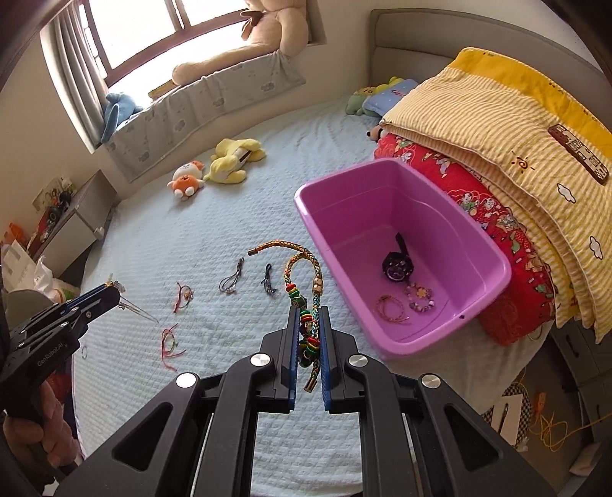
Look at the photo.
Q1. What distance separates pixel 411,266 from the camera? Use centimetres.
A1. That's 48.1 cm.

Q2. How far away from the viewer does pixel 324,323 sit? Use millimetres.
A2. It's about 106 mm away.

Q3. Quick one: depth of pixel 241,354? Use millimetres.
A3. Close to 454 mm.

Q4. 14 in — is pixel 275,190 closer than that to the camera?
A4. No.

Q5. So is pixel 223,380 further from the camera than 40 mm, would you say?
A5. Yes.

